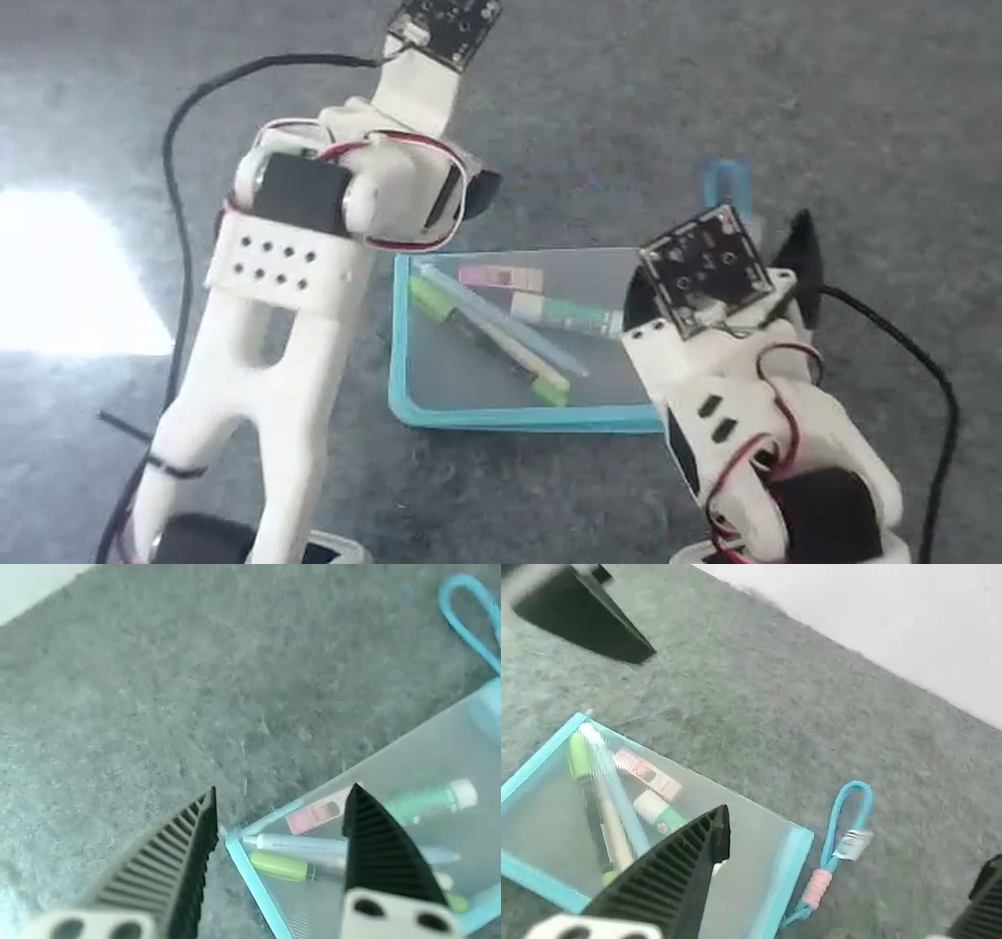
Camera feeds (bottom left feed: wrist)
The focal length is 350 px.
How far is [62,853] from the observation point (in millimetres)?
302

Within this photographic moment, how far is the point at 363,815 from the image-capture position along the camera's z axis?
11.2 cm

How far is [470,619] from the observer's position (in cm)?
27.4

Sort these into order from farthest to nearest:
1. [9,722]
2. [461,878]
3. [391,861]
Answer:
[9,722]
[461,878]
[391,861]

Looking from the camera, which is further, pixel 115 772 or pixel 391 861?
pixel 115 772

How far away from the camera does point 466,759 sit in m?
0.25

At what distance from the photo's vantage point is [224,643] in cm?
30.2

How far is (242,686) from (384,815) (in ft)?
0.66

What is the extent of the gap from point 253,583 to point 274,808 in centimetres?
19.5

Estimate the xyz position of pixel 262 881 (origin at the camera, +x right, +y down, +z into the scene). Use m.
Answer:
(0.009, 0.093, 0.261)

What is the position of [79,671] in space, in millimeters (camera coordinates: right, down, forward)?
(-155, -74, 322)

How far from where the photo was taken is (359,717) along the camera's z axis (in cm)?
27.5

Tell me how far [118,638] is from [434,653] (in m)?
0.27

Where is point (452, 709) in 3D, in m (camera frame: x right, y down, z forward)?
(0.150, -0.033, 0.264)

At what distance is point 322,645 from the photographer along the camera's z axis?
0.946 feet

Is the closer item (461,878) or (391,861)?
(391,861)

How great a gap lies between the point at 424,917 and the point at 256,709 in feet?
0.75

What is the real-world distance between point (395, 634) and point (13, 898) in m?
0.38

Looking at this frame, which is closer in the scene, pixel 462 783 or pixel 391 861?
pixel 391 861

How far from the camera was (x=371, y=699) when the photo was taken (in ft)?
0.91

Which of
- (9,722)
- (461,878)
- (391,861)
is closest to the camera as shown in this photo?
(391,861)

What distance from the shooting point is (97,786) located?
0.31 metres

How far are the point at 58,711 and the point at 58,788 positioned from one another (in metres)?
0.07
